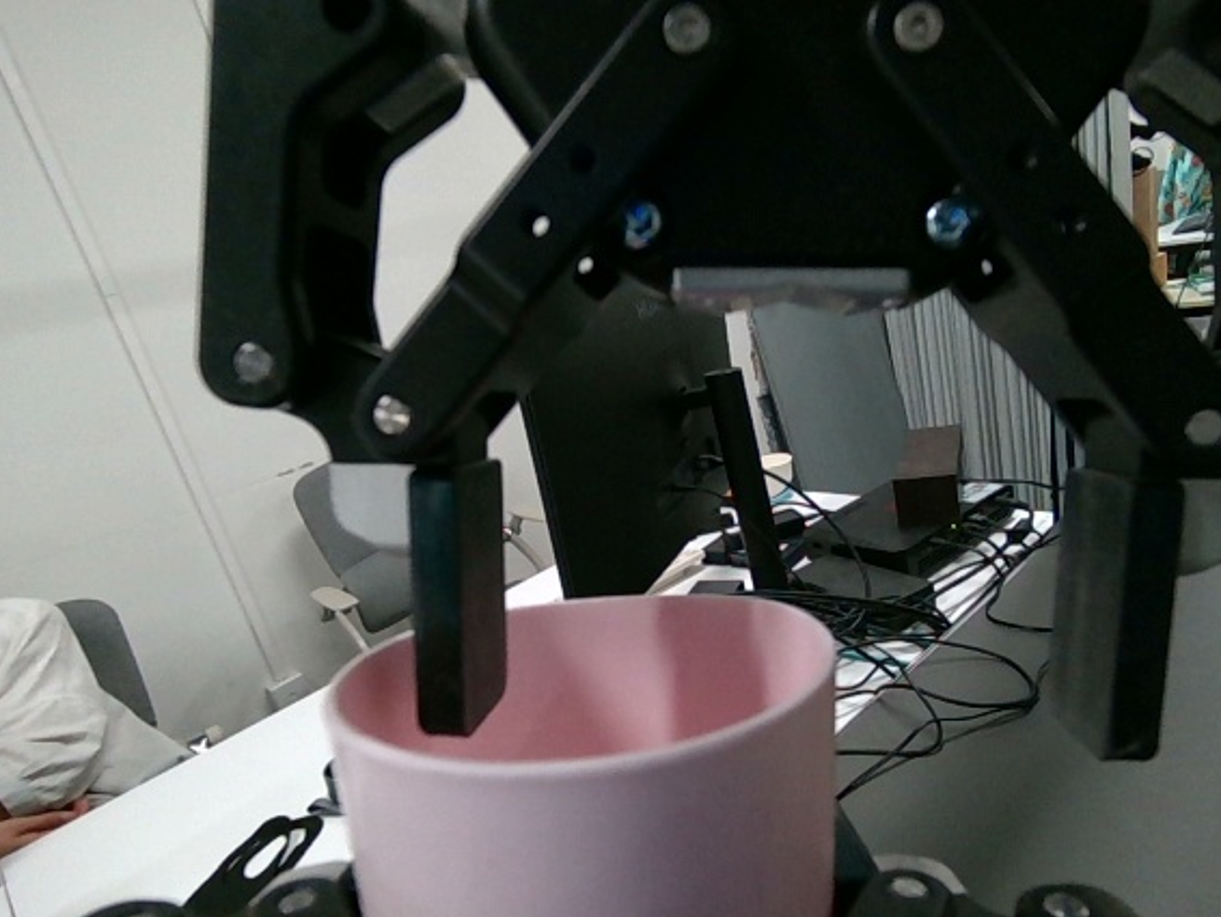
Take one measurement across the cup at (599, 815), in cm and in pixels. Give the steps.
True span: about 5.9 cm
Opposite edges: (346, 815), (833, 815)
Span in the image = 833 - 346 = 487 px
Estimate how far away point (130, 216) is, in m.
1.859
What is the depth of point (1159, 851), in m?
0.592
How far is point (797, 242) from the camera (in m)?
0.096
